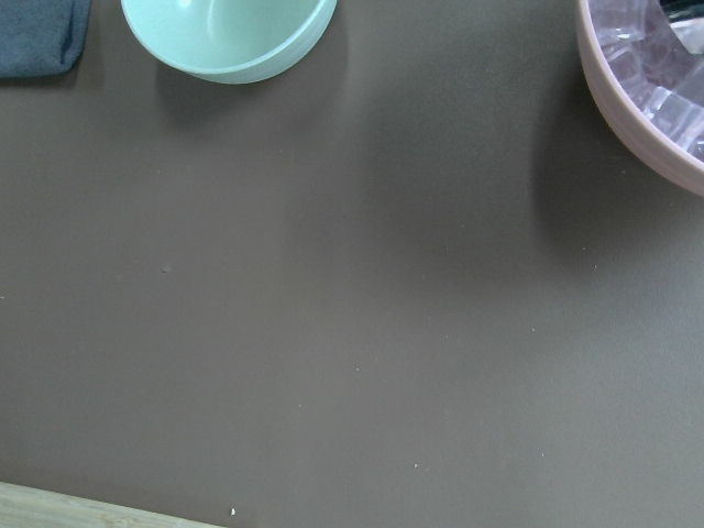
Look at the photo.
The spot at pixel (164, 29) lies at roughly 31.2 cm from the camera.
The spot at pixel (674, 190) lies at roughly 27.8 cm from the camera.
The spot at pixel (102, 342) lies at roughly 34.2 cm from the camera.
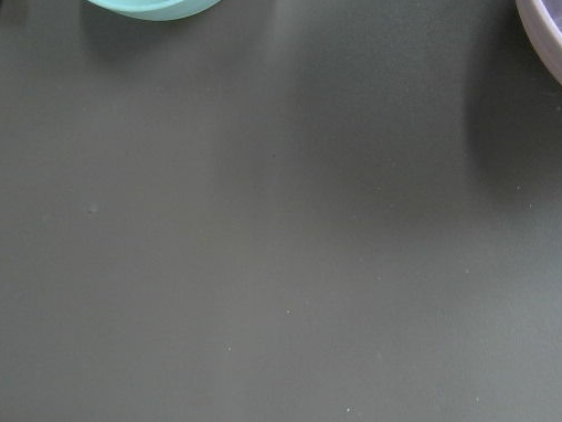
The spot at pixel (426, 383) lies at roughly 28.4 cm from the camera.
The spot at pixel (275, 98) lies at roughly 31.0 cm from the camera.
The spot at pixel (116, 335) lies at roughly 32.6 cm from the camera.
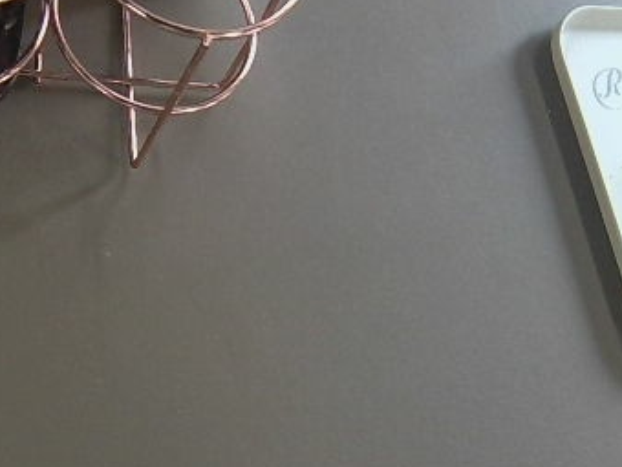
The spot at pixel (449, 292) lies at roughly 43.2 cm from the camera.
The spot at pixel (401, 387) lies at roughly 40.5 cm from the camera.
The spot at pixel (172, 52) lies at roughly 41.0 cm from the camera.
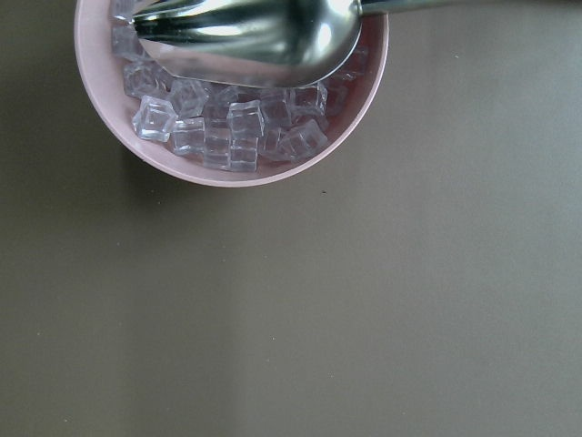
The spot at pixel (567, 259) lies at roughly 36.1 cm from the camera.
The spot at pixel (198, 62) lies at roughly 27.1 cm from the camera.
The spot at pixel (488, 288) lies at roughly 36.0 cm from the camera.
